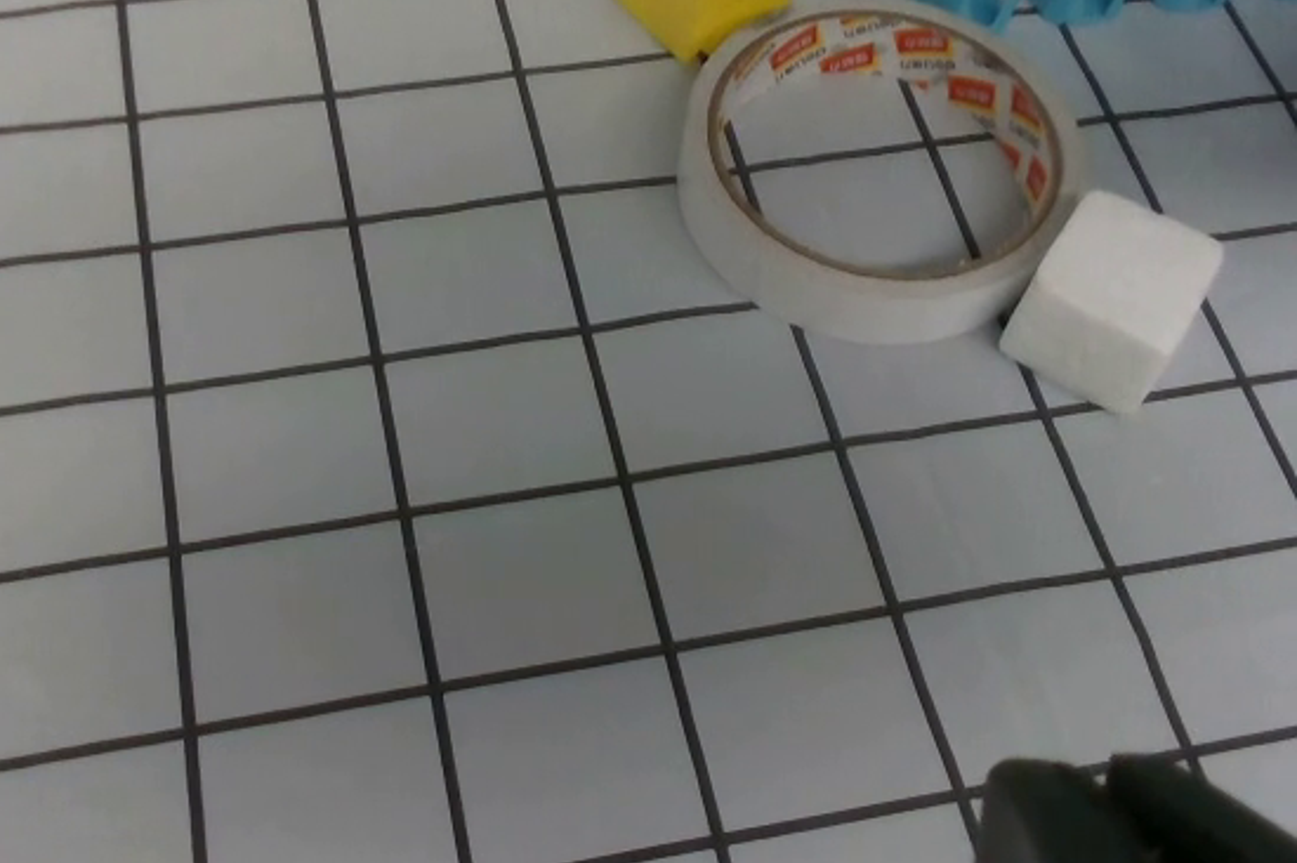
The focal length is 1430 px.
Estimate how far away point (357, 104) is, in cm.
37.4
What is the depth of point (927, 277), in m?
0.33
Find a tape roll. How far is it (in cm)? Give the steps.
Location: (911, 43)
Edge pixels: (703, 67), (1037, 267)
Size in pixels = sqrt((1037 - 703)**2 + (267 - 67)**2) = 389 px
True size ~ 9.5 cm
Depth = focal length * true size / size in pixels = 1430 * 9.5 / 389 = 34.9 cm
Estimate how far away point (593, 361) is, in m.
0.34
